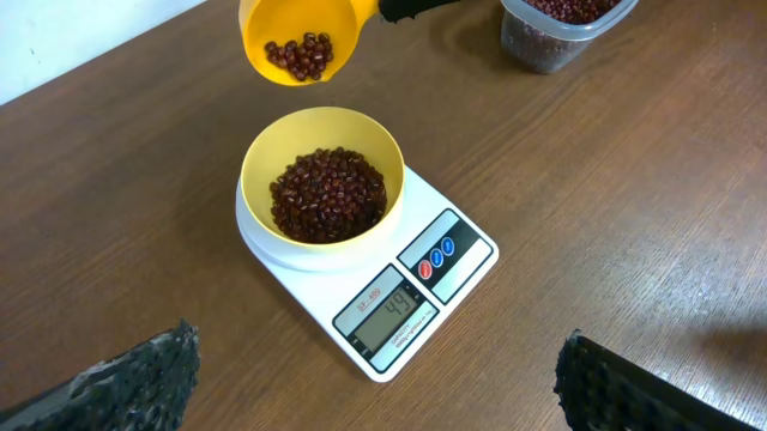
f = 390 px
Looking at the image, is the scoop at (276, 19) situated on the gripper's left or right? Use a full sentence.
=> For alignment with the scoop at (276, 19), the direction of travel is left.
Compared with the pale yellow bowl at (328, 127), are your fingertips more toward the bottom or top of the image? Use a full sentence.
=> The fingertips are closer to the bottom edge than the pale yellow bowl at (328, 127).
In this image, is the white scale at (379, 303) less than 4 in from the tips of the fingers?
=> no
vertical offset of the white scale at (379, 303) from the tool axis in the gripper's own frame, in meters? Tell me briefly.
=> Move the gripper 0.126 m down.
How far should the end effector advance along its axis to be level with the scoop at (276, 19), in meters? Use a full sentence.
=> Along the gripper's pointing direction, the scoop at (276, 19) lies ahead of the fingertips by 0.163 m.
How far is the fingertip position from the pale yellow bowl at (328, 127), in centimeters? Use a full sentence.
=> From the end effector fingertips to the pale yellow bowl at (328, 127) it is 25.5 cm.
